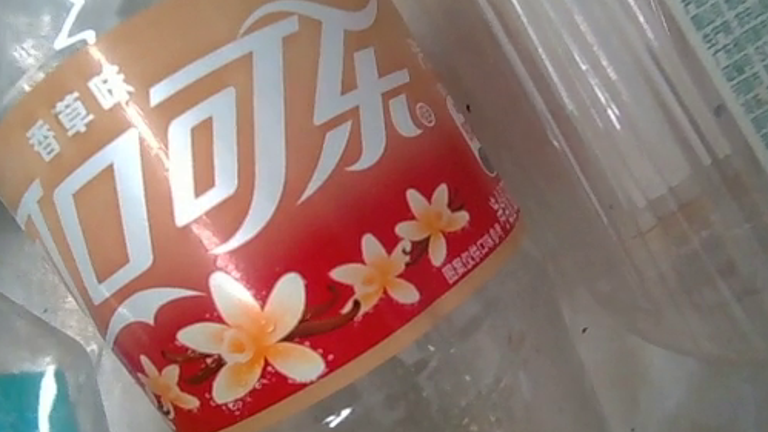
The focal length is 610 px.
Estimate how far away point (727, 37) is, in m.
0.071
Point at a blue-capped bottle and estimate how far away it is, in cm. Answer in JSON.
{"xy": [16, 411], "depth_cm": 12.5}
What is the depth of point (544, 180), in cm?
12.9
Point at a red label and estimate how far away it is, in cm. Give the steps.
Location: (248, 177)
Endpoints: (143, 14), (362, 372)
Size in the image = sqrt((362 - 143)^2 + (372 - 14)^2) = 420 px
True size ≈ 4.3 cm
Depth = focal length * true size / size in the image = 610 * 4.3 / 420 = 6.2 cm
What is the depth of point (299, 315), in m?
0.067
